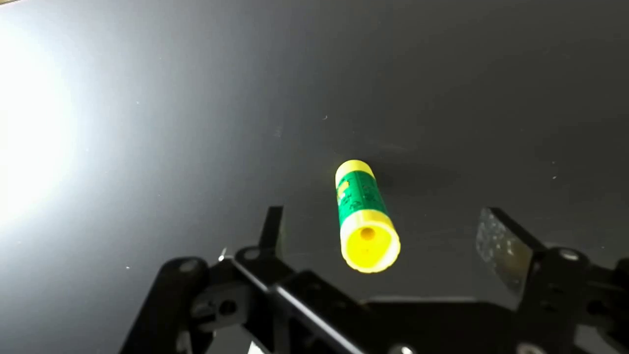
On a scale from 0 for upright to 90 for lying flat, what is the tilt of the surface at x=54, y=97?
roughly 90°
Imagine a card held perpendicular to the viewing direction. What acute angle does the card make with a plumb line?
roughly 70°
